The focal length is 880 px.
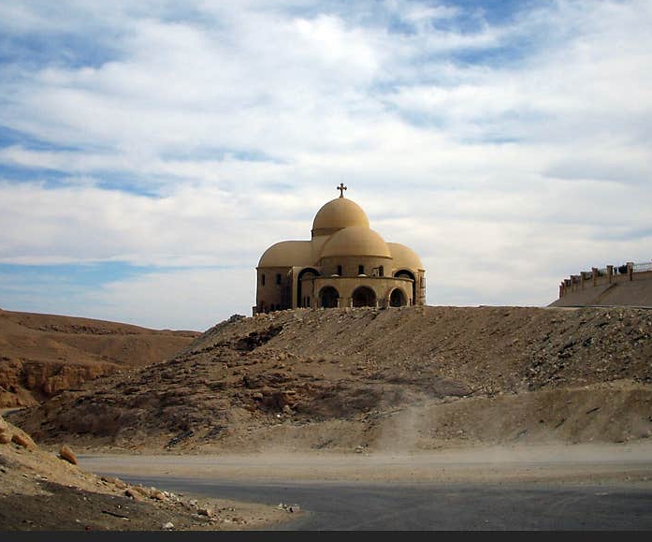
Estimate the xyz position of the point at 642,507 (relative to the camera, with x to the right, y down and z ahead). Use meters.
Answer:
(4.64, 3.47, 13.02)

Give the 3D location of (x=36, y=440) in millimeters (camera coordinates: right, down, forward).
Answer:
(-9997, 5837, 30683)

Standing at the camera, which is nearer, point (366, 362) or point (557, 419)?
point (557, 419)

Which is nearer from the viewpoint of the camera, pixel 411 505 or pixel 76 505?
pixel 76 505

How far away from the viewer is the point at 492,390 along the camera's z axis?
89.5ft

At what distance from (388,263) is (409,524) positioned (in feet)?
129

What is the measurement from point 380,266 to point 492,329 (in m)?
18.4

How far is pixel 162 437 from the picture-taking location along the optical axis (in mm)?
28280

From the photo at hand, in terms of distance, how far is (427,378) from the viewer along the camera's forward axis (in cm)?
2900

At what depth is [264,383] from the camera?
3029 centimetres

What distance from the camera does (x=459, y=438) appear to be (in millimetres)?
24064

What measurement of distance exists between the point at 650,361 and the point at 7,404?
35011mm

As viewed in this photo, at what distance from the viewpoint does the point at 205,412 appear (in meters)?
28.8

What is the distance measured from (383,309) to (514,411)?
48.4 ft

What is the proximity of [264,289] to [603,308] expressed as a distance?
1082 inches

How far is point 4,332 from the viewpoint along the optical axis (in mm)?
64820

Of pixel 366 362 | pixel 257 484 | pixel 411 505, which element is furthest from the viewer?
pixel 366 362

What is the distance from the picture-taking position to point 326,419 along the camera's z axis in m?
27.6

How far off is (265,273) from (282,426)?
2798cm

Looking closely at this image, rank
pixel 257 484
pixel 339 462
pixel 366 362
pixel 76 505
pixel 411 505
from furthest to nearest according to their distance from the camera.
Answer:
pixel 366 362 > pixel 339 462 > pixel 257 484 > pixel 411 505 > pixel 76 505

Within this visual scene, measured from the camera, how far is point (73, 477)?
512 inches

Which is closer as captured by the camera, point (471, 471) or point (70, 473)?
point (70, 473)

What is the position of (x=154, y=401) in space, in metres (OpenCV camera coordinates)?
(-5.89, 4.47, 30.57)
